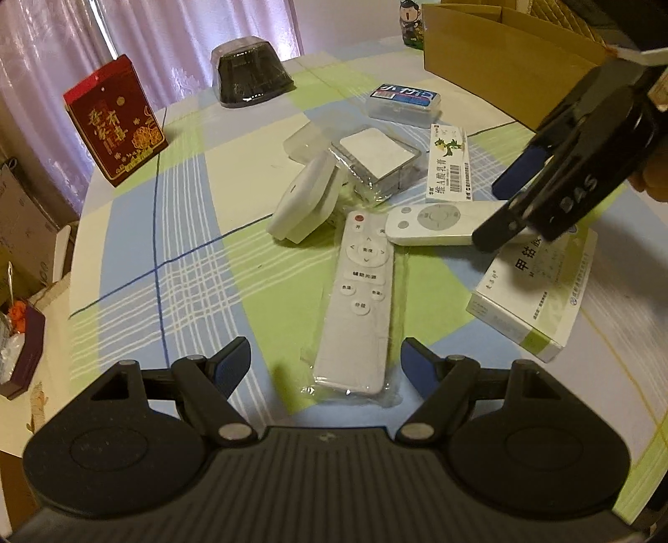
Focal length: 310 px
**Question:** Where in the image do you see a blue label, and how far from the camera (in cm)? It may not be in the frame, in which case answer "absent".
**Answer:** (404,97), 32.7 centimetres

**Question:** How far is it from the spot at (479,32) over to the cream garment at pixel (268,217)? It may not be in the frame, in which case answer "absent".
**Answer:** absent

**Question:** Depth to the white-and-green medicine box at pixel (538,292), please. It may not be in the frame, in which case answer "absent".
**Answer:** 16.6 centimetres

